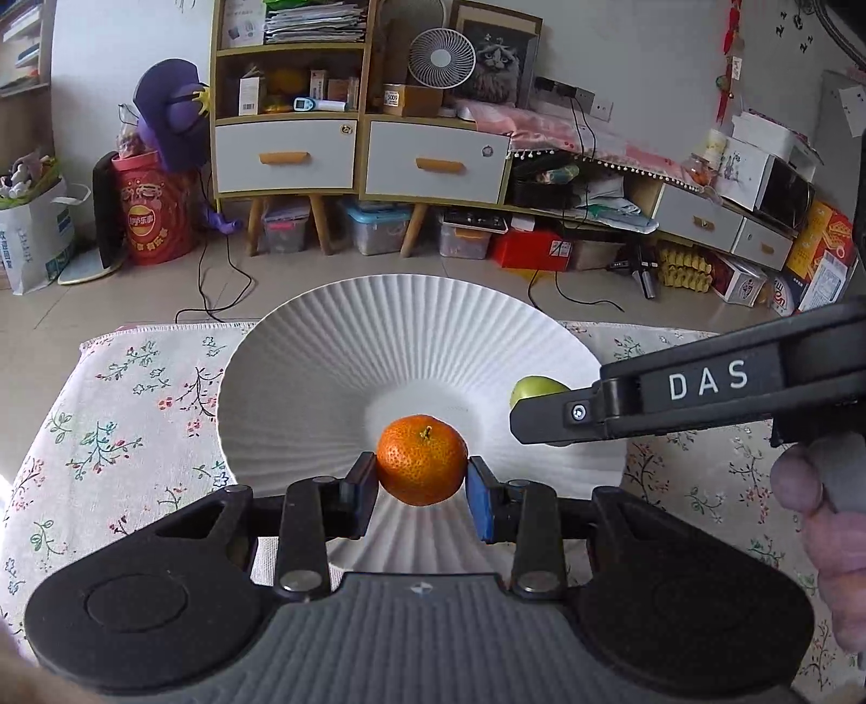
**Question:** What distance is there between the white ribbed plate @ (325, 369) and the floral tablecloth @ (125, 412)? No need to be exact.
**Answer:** About 5 inches

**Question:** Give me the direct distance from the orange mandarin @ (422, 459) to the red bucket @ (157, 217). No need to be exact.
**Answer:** About 45 inches

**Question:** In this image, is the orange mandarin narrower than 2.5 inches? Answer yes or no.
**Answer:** Yes

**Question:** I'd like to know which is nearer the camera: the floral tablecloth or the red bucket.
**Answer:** The floral tablecloth

